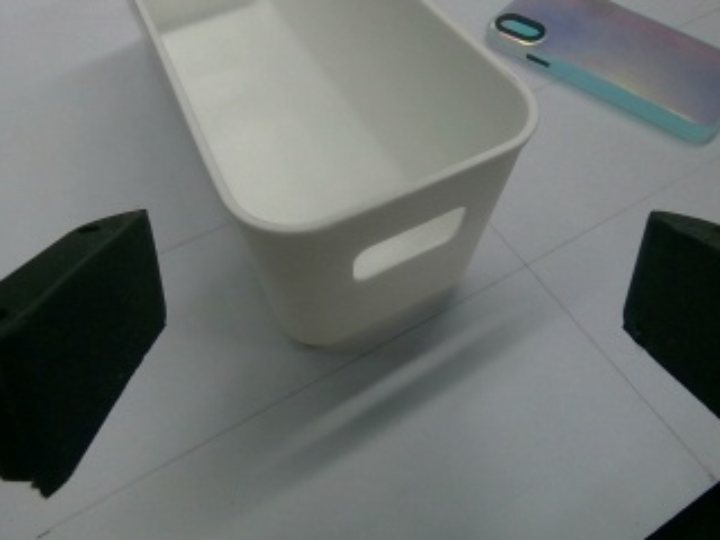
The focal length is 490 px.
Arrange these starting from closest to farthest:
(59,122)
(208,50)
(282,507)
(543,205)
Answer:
1. (282,507)
2. (543,205)
3. (59,122)
4. (208,50)

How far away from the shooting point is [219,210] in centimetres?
24.7

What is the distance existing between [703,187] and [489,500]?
7.65 inches

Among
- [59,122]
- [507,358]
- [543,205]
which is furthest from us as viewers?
[59,122]

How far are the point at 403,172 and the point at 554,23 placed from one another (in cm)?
15.4

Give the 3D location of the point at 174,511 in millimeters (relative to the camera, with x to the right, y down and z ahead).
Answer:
(-67, 88, 176)

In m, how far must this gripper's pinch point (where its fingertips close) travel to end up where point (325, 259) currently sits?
0.033

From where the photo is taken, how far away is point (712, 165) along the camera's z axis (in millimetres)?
255

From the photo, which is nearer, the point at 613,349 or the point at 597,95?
the point at 613,349

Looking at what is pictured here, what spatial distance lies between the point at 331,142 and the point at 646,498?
0.702 ft

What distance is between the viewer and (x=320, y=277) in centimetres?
14.7

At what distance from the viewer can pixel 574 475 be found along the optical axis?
180 mm

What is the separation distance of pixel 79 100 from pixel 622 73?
0.323 m

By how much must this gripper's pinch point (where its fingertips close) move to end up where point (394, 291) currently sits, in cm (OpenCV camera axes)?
(0.8, 1.3, 7.7)

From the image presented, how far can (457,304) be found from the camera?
0.711 feet

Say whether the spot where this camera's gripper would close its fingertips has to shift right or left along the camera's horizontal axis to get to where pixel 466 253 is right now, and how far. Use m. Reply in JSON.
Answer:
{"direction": "right", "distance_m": 0.036}

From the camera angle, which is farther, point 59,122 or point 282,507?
point 59,122

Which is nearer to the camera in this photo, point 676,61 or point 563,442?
point 563,442

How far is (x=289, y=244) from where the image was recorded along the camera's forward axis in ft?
0.415

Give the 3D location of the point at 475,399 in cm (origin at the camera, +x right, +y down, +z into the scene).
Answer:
(4.6, 5.2, 19.5)

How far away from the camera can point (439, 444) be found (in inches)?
7.34

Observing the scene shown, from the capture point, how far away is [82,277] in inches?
2.75

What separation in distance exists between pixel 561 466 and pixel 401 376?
6.8 centimetres

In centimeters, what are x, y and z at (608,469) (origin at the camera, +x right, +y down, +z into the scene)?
(9.3, 7.4, 18.1)

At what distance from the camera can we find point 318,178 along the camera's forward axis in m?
0.254

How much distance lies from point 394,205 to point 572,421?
0.400 ft

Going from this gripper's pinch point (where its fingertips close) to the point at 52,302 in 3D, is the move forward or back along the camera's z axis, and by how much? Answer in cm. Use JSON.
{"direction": "back", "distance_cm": 4.4}
